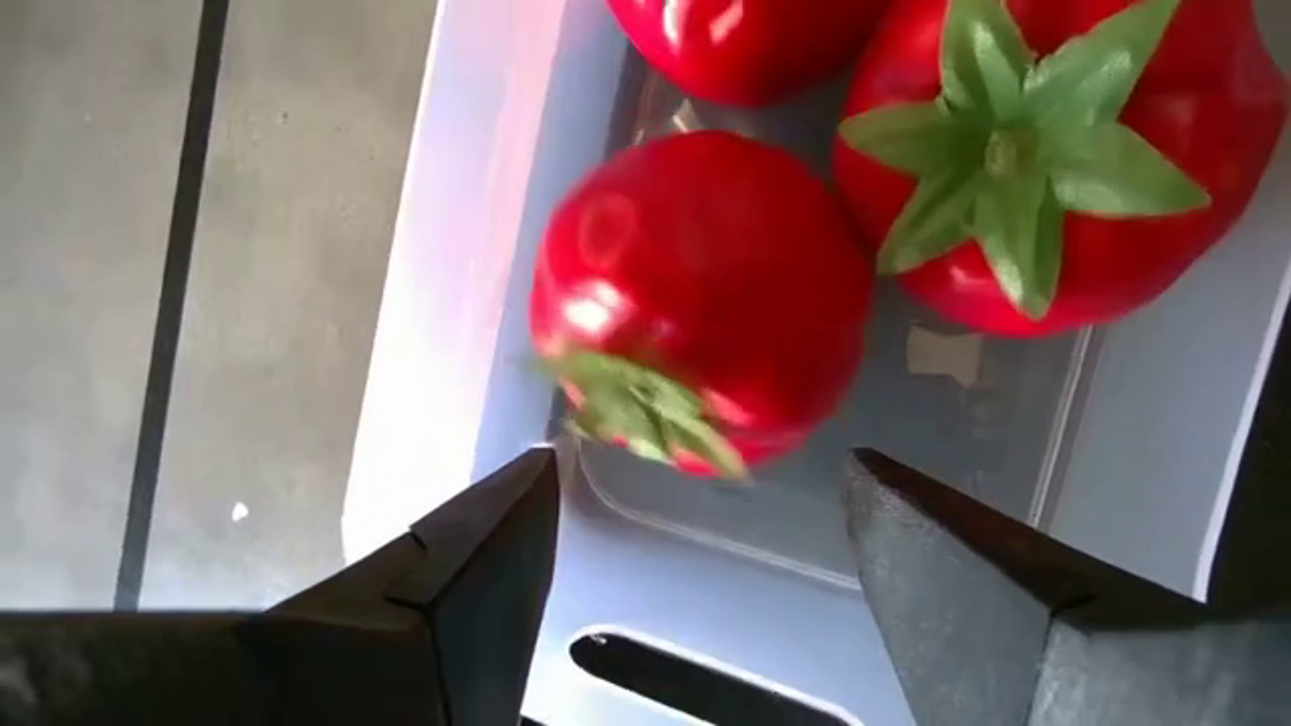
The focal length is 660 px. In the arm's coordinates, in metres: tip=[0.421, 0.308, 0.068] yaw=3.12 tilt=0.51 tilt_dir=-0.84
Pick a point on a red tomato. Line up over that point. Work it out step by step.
Red tomato: at (1207, 101)
Going straight down, the gripper lands at: (710, 482)
Gap right in the image ~ 0.069 m
Gap up in the image ~ 0.053 m
Image right, in the arm's axes = (cos(yaw), sin(yaw)) = (cos(3.12), sin(3.12)) = (-1.000, 0.022)
Image up, in the arm's axes = (-sin(yaw), cos(yaw)) = (-0.022, -1.000)
Move = gap right * image right + gap up * image up = 0.069 * (-1.000, 0.022) + 0.053 * (-0.022, -1.000) = (-0.070, -0.051) m
New position = tip + move = (0.421, 0.308) + (-0.070, -0.051) = (0.351, 0.257) m
Length of the move = sqrt((-0.070)**2 + (-0.051)**2) = 0.087 m
Lined up before moving (within 0.02 m)? 0.087 >= 0.02, so no
